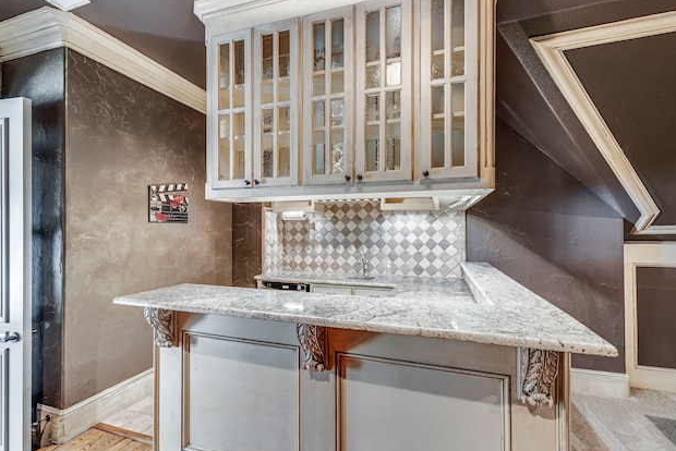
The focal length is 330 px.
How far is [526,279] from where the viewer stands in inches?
127

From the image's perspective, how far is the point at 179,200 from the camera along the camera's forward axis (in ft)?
10.8

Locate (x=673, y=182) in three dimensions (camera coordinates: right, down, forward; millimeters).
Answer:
(2332, -300, 2271)

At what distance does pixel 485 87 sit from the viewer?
1.60 meters

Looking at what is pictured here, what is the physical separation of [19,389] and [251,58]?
2.53 metres

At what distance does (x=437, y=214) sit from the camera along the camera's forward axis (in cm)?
352

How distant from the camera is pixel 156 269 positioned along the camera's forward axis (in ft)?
9.96

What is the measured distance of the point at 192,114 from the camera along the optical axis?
3.50m

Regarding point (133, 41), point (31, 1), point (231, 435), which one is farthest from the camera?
point (133, 41)

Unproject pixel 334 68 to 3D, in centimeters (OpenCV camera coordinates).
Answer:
(-2, -88, 186)

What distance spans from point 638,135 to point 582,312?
5.83 ft

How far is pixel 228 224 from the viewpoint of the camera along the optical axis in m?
4.07

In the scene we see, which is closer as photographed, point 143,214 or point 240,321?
point 240,321

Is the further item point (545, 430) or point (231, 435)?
point (231, 435)

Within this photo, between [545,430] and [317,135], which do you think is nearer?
[545,430]

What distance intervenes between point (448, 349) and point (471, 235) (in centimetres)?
234

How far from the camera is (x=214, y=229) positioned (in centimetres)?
380

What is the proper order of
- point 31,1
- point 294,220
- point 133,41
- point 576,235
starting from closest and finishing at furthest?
point 31,1 → point 133,41 → point 576,235 → point 294,220

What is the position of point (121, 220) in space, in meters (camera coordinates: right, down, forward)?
(-1.77, -0.04, 2.73)

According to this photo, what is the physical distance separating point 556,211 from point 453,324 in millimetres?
2657

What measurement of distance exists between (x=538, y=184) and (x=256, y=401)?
309cm

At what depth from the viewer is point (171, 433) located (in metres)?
1.75

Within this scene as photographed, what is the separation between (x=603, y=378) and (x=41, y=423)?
4.50 metres
